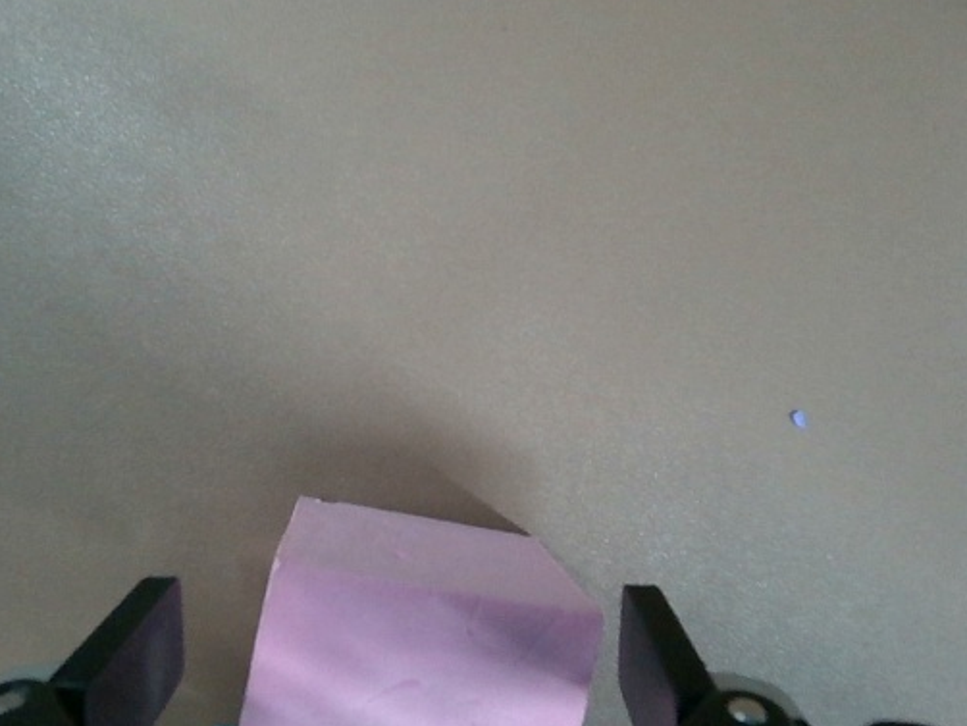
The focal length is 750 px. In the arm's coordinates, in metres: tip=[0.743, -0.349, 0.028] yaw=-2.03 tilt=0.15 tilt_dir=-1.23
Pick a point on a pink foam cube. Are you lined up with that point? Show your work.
Pink foam cube: pixel (413, 661)
Going straight down, the gripper lands at: (402, 623)
Offset right in the image ~ 0.000 m
Offset up in the image ~ 0.004 m
Image right, in the arm's axes = (cos(yaw), sin(yaw)) = (cos(-2.03), sin(-2.03)) = (-0.443, -0.896)
Image up, in the arm's axes = (-sin(yaw), cos(yaw)) = (0.896, -0.443)
Move = offset right * image right + offset up * image up = 0.000 * (-0.443, -0.896) + 0.004 * (0.896, -0.443) = (0.004, -0.002) m
Target = tip + move = (0.743, -0.349) + (0.004, -0.002) = (0.747, -0.351) m
Length of the move = sqrt(0.004**2 + (-0.002)**2) = 0.004 m
Lined up (within 0.02 m)? 0.004 < 0.02, so yes
